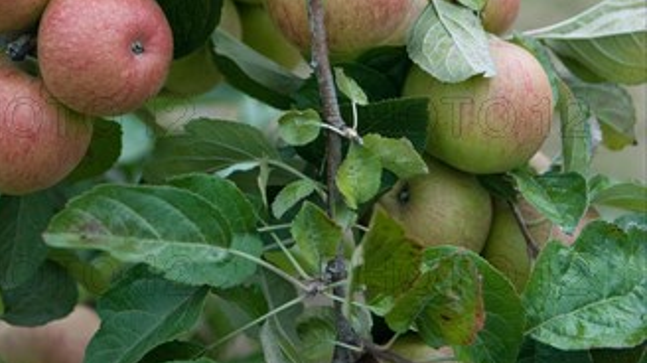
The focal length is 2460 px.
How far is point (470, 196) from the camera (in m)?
1.155
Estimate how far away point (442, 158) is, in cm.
115.0
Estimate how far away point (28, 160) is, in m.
1.081
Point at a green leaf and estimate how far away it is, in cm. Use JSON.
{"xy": [166, 229], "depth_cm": 104.2}
